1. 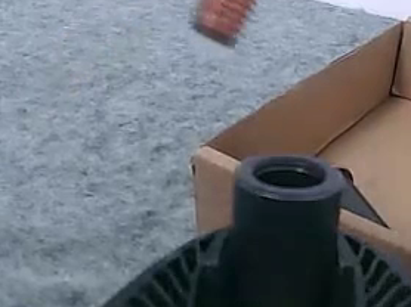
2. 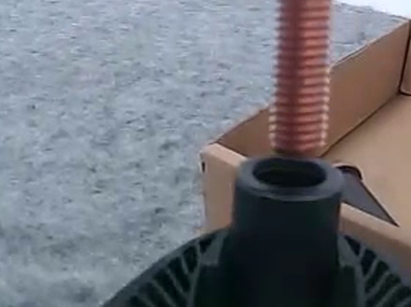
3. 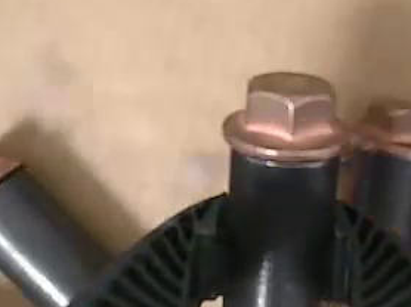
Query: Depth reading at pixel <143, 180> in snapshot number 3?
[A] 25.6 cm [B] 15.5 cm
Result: [B]
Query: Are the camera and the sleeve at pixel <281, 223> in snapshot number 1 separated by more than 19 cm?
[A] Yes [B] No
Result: [B]
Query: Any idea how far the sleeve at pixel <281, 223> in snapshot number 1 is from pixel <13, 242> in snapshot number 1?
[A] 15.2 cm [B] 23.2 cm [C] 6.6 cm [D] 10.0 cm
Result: [A]
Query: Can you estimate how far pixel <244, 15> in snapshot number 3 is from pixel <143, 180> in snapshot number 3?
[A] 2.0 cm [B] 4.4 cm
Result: [B]
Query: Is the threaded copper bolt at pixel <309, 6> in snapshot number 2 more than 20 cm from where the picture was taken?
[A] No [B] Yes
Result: [A]
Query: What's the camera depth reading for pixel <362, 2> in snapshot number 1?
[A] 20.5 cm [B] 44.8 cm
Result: [B]
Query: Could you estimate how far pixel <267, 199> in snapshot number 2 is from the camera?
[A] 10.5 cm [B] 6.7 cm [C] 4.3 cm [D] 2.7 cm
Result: [A]
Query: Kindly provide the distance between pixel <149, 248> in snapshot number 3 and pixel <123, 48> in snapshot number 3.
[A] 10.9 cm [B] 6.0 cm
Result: [B]
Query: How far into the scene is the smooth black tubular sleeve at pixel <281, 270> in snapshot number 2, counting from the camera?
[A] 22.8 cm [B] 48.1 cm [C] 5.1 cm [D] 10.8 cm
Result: [D]
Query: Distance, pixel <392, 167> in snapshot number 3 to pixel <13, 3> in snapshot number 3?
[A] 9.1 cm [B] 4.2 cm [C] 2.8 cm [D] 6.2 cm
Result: [A]
